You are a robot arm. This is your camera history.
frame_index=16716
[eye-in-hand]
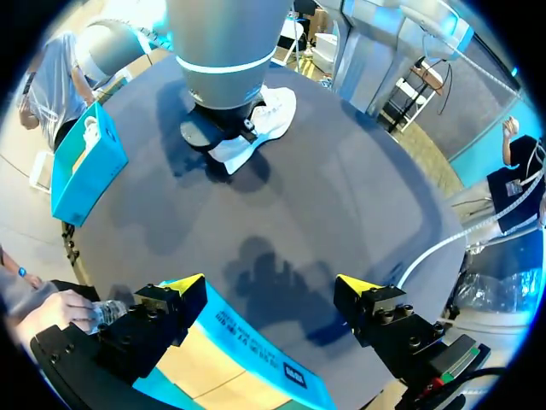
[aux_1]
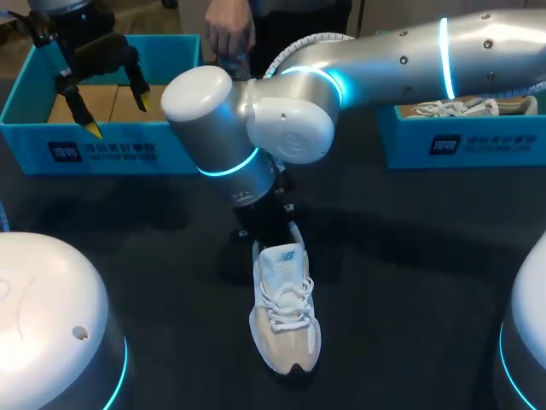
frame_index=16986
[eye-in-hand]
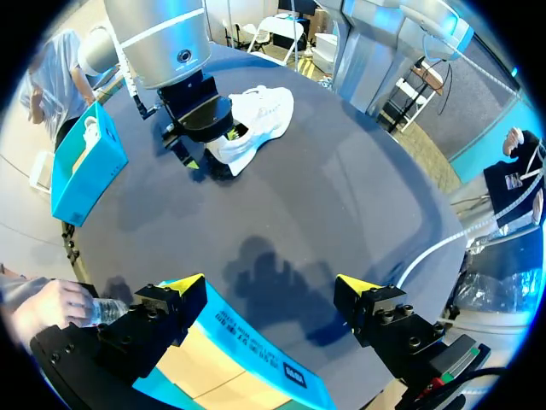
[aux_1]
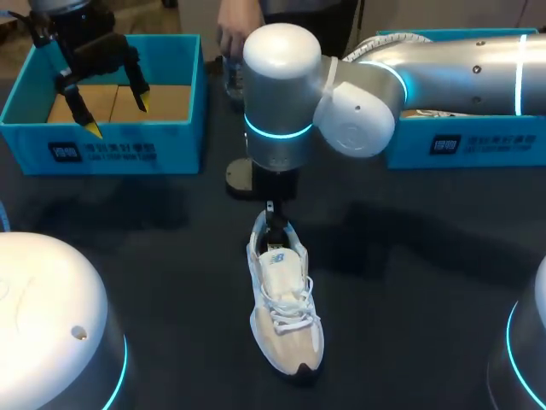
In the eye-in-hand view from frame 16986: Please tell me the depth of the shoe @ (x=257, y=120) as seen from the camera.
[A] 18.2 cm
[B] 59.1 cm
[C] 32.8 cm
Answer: [C]
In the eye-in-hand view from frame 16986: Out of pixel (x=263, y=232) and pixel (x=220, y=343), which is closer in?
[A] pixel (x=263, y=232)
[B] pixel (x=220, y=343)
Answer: [B]
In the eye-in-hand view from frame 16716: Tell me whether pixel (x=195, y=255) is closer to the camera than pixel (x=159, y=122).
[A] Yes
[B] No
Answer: [A]
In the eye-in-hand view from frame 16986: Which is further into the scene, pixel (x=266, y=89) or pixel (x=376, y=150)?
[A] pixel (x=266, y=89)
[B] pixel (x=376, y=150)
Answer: [B]
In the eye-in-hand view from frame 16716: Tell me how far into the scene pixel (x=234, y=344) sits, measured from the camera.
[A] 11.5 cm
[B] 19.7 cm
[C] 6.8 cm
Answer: [B]
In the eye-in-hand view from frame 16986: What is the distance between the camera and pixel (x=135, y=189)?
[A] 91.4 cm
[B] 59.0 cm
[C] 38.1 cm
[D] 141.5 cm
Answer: [C]
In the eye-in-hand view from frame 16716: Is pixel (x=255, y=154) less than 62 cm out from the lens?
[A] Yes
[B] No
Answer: [A]
